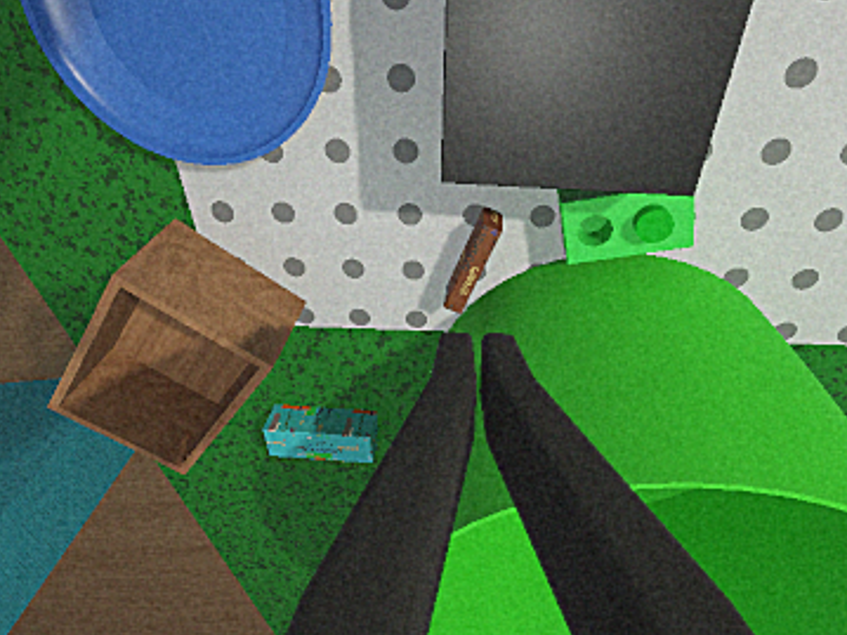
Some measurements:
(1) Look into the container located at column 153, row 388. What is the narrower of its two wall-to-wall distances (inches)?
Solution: 3 inches.
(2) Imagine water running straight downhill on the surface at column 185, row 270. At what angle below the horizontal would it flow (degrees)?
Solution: 90 degrees.
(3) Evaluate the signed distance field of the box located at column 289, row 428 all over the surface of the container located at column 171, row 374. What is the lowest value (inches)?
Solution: 1 inch.
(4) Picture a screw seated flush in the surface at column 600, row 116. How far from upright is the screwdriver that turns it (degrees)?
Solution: 0 degrees.
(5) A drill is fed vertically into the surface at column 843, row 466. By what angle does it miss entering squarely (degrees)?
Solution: 89 degrees.
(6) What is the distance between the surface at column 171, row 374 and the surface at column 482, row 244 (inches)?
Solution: 10 inches.
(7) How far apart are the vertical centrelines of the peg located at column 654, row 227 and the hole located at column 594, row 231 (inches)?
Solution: 1 inch.
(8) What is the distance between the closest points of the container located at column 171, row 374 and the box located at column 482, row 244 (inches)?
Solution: 4 inches.
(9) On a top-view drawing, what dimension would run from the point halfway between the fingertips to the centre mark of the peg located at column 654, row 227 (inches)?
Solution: 3 inches.
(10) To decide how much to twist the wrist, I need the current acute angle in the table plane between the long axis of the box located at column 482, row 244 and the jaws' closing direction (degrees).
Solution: 70 degrees.
